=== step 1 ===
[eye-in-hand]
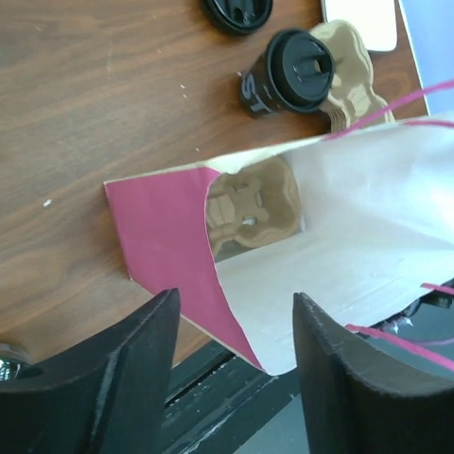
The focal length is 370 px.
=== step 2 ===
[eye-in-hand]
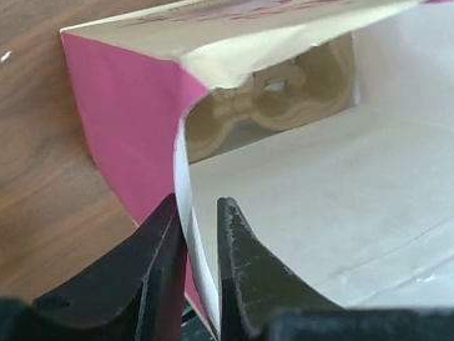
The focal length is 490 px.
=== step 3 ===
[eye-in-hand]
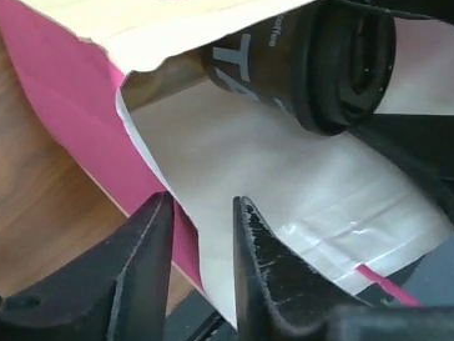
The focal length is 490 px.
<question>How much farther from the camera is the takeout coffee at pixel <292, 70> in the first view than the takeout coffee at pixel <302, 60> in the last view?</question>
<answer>14.3 cm</answer>
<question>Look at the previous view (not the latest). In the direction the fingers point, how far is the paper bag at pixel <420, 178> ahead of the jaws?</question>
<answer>About 8.8 cm</answer>
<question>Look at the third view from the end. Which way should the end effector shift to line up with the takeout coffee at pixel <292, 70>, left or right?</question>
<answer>Right</answer>
